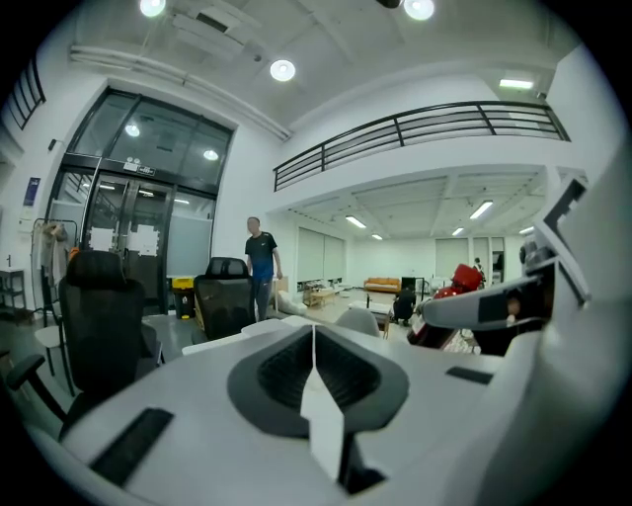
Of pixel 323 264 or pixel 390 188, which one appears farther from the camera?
pixel 323 264

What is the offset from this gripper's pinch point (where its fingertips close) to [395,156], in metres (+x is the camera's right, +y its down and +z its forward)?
(1.146, -1.420, 1.636)

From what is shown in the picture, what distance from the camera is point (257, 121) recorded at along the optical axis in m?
2.916

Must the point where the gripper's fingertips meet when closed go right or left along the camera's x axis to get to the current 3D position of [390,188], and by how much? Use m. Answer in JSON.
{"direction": "right", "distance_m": 1.421}

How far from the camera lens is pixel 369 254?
6.750 m

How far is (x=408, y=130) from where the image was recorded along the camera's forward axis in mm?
1760

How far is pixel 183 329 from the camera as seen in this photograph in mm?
1731

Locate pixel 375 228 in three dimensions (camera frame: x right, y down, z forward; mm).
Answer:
(2334, -911, 5365)

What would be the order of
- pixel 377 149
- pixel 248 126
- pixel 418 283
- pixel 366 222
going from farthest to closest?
pixel 366 222, pixel 418 283, pixel 248 126, pixel 377 149

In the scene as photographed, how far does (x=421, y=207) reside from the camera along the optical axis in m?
3.081

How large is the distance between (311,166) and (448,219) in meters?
4.282

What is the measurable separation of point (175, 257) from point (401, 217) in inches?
222.94

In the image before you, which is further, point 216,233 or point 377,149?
point 216,233

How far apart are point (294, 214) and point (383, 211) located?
2515 mm

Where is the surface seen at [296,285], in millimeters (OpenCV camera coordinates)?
(-519, 970, 4385)

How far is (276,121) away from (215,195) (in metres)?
2.556

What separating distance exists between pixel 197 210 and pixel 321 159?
273.0 centimetres

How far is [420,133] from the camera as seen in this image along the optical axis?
5.387 ft

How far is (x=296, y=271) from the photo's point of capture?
440.2 centimetres

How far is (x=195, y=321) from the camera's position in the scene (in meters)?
2.069

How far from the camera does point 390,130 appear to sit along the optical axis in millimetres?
1936

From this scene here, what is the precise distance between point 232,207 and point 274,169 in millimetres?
1564

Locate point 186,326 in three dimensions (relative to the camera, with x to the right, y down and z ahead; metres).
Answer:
(-2.079, 1.203, 1.833)

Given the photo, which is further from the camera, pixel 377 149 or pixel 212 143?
pixel 212 143

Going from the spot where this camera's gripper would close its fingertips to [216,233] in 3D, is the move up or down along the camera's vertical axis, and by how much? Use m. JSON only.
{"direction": "up", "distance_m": 0.429}

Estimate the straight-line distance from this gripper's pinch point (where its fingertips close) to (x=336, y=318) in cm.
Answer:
363.8

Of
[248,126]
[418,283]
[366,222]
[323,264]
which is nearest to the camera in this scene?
[248,126]
